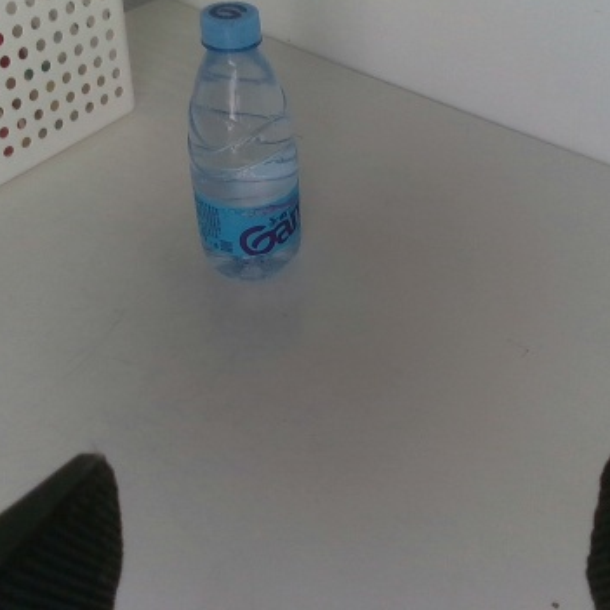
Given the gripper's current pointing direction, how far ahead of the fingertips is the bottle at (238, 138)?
I'd say 13.4 inches.
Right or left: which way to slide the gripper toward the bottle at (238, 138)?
Going by the photo, left.
